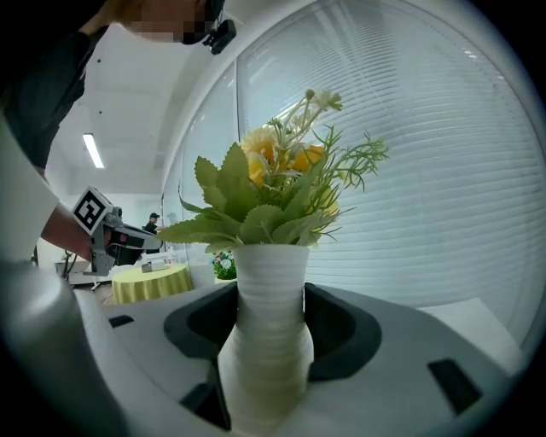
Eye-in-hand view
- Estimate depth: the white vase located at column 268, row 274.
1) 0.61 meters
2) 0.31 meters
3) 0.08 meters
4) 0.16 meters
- 3
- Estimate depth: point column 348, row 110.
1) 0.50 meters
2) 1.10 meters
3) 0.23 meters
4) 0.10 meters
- 3
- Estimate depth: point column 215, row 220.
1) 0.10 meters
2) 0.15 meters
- 1
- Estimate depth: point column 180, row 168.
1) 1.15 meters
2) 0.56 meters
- 1
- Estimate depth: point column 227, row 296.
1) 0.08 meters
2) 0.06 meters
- 1
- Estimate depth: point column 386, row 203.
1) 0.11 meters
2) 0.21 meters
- 2
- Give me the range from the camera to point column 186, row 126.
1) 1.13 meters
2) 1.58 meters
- 1
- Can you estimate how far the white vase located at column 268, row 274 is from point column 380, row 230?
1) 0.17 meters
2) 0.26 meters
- 2
